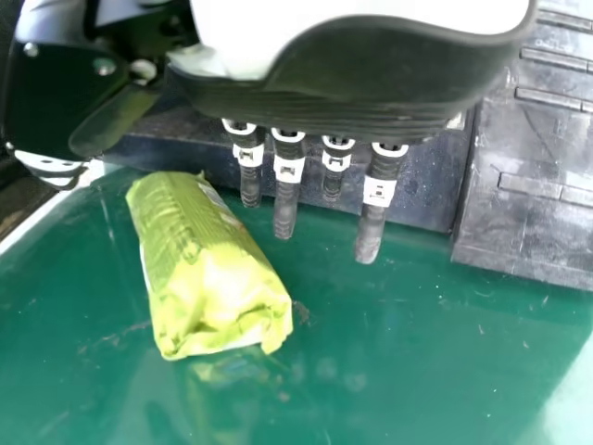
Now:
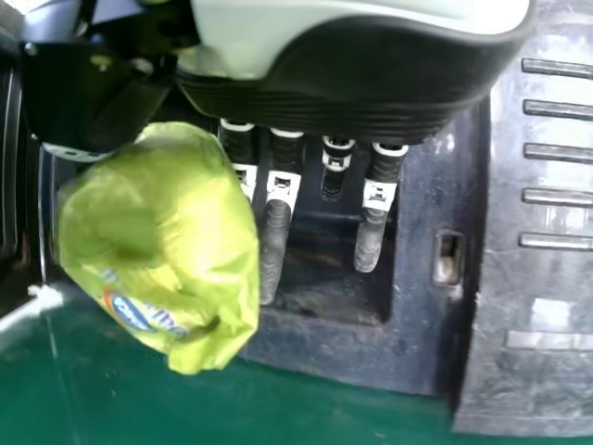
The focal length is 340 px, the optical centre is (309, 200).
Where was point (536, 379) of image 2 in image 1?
[526, 221]
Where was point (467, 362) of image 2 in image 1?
[466, 197]
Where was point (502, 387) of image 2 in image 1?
[496, 224]
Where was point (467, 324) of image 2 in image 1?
[467, 164]
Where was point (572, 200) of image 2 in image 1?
[563, 63]
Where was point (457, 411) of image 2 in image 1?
[456, 242]
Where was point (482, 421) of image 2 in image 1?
[478, 254]
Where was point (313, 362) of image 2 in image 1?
[335, 198]
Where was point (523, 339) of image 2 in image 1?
[515, 183]
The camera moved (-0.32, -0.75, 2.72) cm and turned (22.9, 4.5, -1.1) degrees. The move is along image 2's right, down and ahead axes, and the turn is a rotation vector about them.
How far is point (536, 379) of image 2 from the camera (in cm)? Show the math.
Same point in image 1: (526, 221)
Lens distortion: too large to triangulate
Depth ≈ 12.0 cm
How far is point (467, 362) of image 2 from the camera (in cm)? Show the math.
Same point in image 1: (466, 197)
Lens distortion: too large to triangulate
Depth ≈ 13.4 cm
